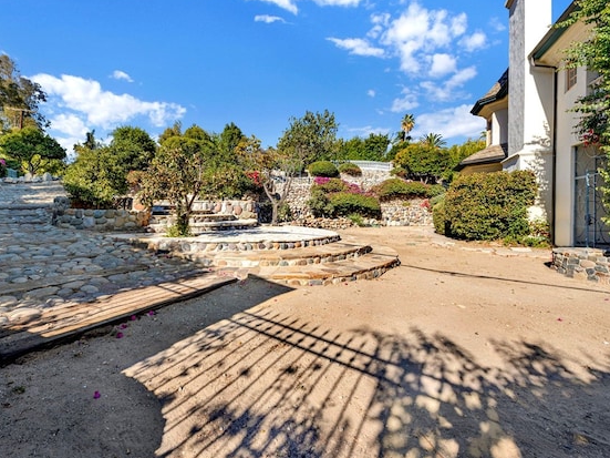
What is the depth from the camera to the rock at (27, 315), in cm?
341.2
